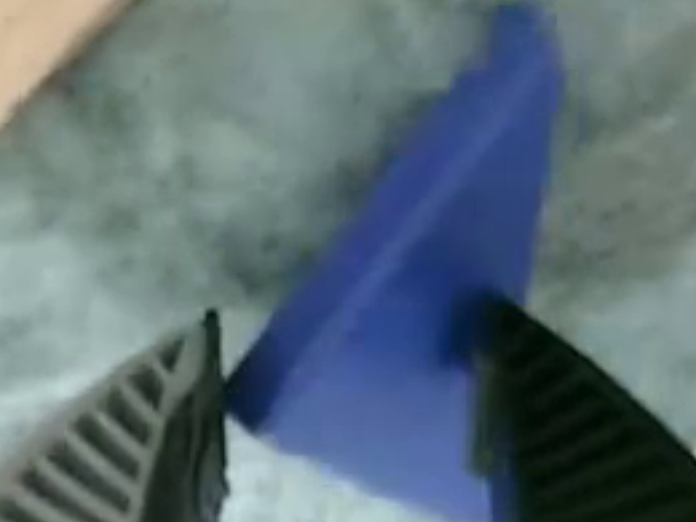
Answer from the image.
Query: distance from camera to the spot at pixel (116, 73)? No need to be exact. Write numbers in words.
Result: Four inches
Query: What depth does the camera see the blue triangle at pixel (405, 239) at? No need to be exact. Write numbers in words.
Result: Four inches
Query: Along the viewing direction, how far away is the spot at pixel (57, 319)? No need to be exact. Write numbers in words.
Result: Five inches
